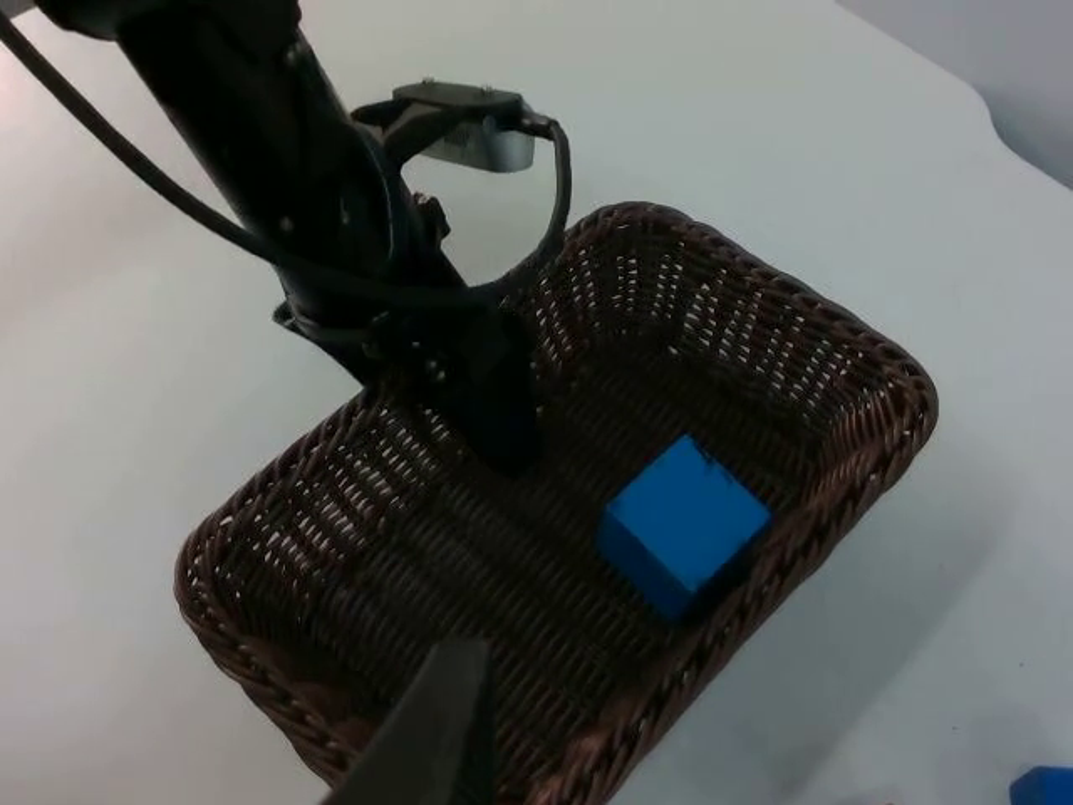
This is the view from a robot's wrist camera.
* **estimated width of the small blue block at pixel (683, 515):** 6.3 centimetres
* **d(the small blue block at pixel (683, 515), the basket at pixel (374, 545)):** 14.6 centimetres
